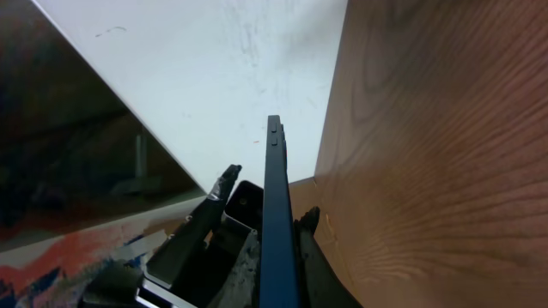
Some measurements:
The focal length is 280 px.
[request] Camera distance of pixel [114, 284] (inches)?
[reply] 8.9 inches
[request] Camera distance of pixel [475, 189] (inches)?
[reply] 9.6 inches
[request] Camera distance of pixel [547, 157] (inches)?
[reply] 7.0 inches
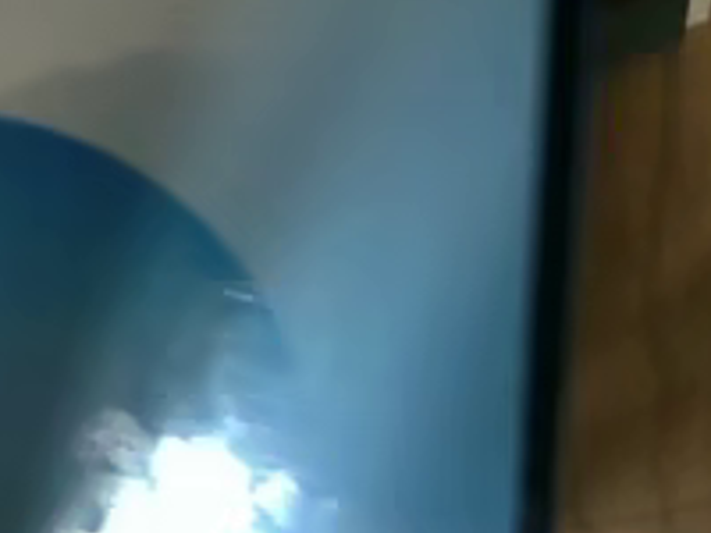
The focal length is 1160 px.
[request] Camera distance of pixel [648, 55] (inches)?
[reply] 8.1 inches
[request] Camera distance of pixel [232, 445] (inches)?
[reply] 2.8 inches
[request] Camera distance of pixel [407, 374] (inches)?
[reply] 2.7 inches
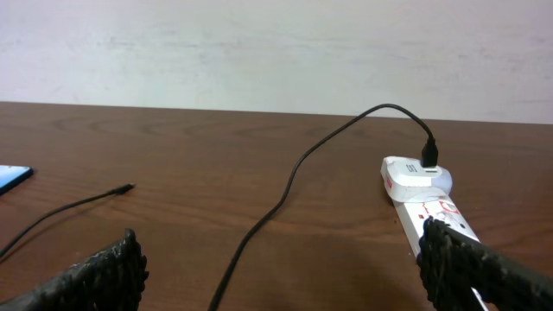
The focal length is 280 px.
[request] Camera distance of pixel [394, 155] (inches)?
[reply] 18.5 inches
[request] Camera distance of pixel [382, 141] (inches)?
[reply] 20.1 inches
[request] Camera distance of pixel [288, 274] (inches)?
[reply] 10.9 inches
